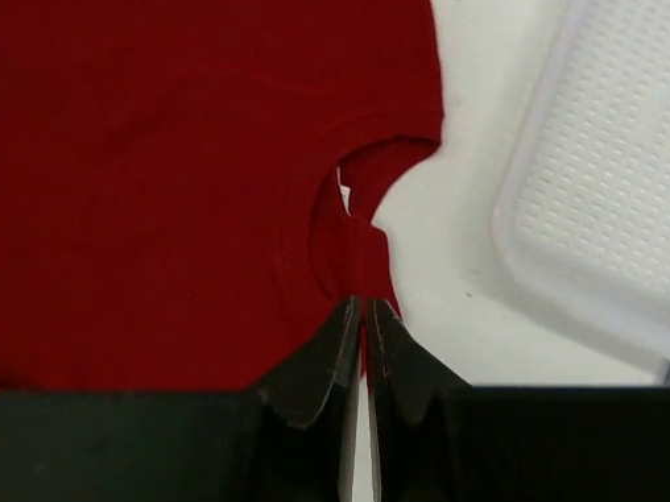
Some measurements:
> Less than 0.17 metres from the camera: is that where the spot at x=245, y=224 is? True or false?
False
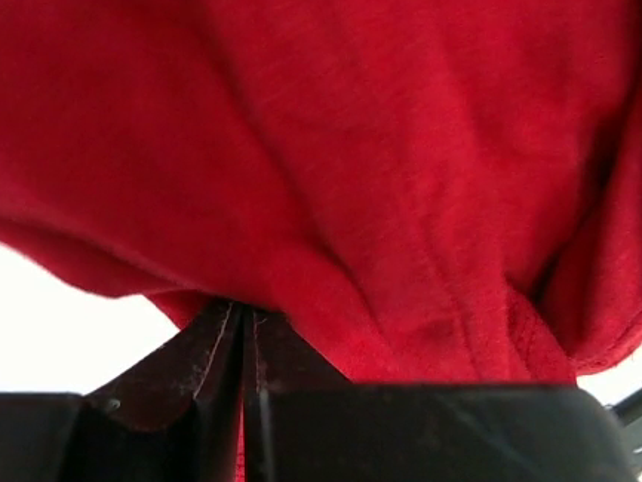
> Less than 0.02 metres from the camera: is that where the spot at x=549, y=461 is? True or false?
False
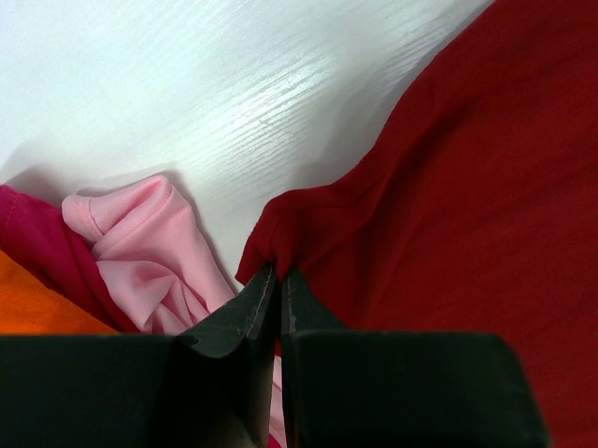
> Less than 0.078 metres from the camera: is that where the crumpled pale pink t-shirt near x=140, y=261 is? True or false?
False
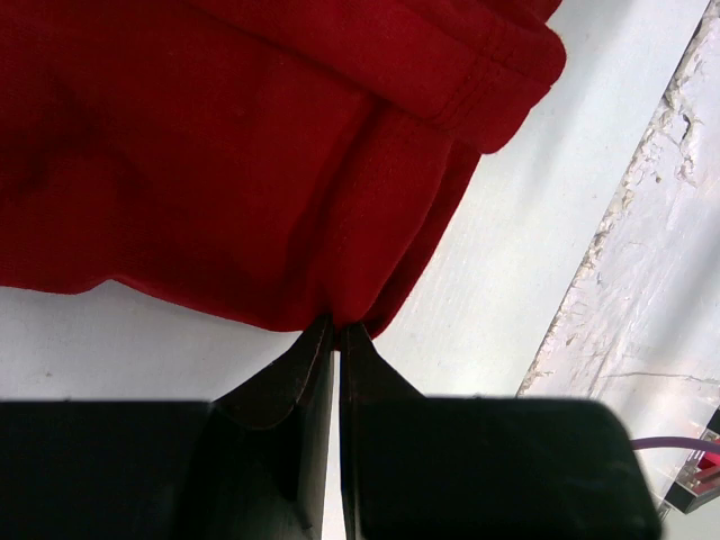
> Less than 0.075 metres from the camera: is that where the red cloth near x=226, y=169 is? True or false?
False
